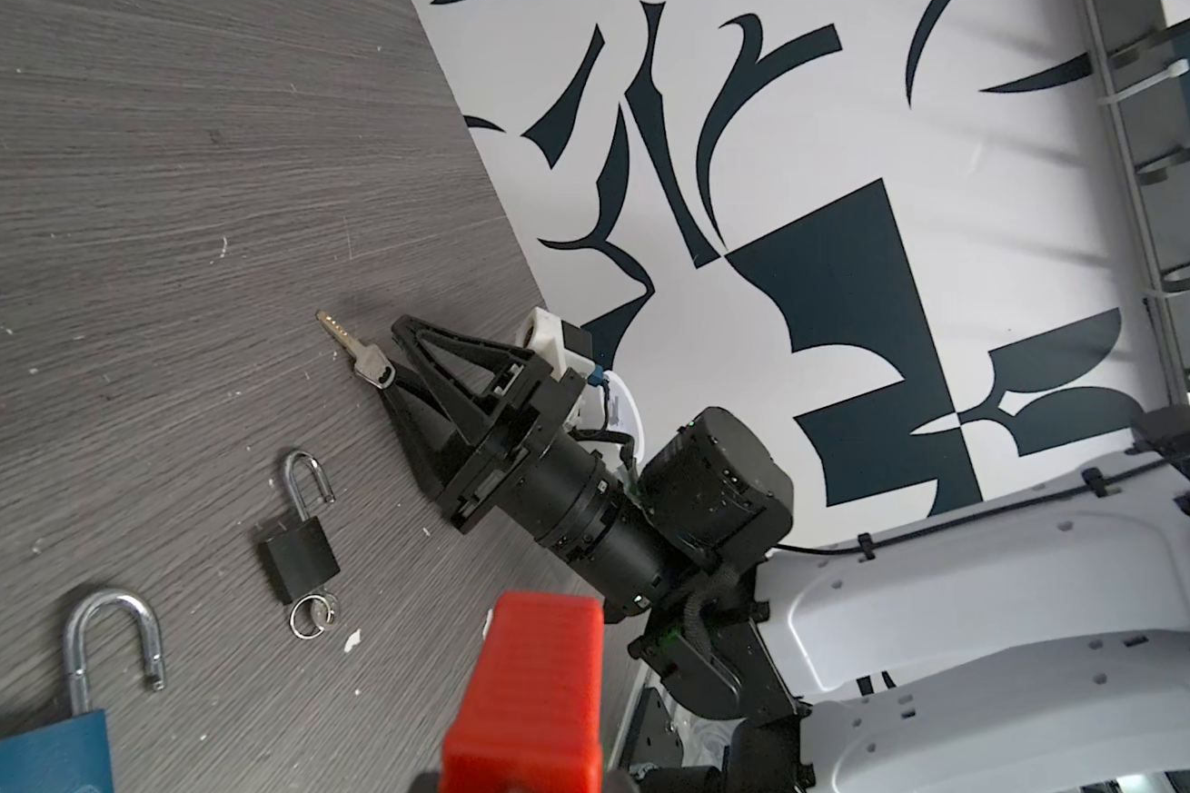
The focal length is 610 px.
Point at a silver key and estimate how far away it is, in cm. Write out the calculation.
Position in the image: (375, 368)
Edge pixels: (326, 329), (393, 380)
Size in pixels = √((393 − 326)² + (380 − 329)²) = 84 px
True size ≈ 4.5 cm
Depth = focal length × true size ÷ size in pixels = 610 × 4.5 ÷ 84 = 32.7 cm
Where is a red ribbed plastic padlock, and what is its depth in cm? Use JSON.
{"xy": [490, 754], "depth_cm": 6.9}
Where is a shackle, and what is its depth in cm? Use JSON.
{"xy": [96, 599], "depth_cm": 20.7}
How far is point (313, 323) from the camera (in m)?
0.334
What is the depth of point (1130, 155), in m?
0.427
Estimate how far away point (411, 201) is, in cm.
44.9
